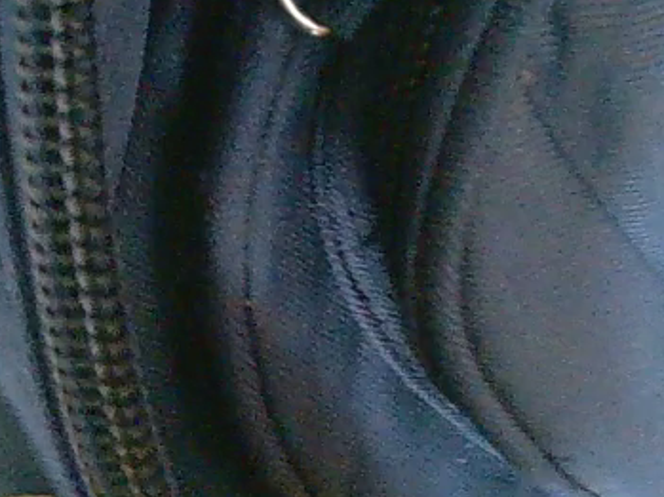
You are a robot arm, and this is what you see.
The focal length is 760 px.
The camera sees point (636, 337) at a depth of 13.7 centimeters.
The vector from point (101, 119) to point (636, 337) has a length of 10.3 centimeters.
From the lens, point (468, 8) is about 9.4 centimeters away.
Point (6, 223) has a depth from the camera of 7.4 centimeters.
